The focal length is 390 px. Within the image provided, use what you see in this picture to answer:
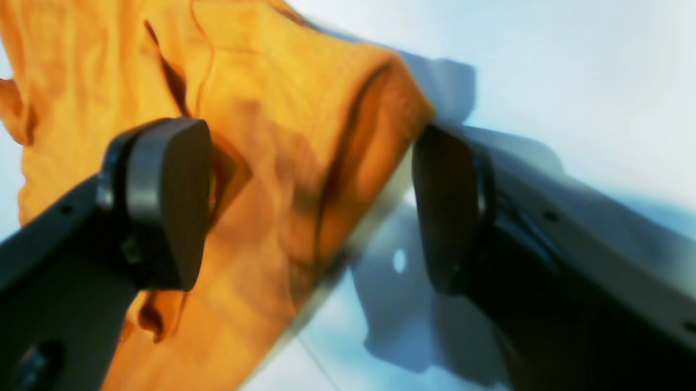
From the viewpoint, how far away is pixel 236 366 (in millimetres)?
191

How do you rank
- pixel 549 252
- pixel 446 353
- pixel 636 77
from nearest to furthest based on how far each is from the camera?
pixel 549 252
pixel 636 77
pixel 446 353

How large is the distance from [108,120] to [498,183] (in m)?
0.217

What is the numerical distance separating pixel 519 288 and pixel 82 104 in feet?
0.843

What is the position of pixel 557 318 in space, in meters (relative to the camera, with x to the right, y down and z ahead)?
(0.033, 0.019, 0.066)

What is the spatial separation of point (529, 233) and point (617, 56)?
4.9cm

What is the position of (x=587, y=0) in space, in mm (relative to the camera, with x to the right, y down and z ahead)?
(51, -42, 89)

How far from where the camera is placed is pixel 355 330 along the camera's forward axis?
146 mm

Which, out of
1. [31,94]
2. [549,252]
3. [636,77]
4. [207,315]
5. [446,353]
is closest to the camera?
[549,252]

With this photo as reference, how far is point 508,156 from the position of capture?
105 millimetres

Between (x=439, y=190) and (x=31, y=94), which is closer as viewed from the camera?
(x=439, y=190)

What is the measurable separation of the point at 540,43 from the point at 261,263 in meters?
0.120

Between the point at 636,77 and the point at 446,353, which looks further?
the point at 446,353

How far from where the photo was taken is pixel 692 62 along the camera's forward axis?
83 mm

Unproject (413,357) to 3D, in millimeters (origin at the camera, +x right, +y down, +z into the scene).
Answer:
(21, 54, 135)

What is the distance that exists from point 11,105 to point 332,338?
0.993 ft

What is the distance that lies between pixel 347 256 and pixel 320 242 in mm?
34

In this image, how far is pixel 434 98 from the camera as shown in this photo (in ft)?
0.367

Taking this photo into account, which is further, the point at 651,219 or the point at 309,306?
the point at 309,306

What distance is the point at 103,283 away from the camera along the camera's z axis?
2.82 inches

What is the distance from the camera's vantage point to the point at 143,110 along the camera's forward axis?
18.6 centimetres

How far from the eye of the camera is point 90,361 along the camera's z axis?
0.069 m

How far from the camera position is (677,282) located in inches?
3.65
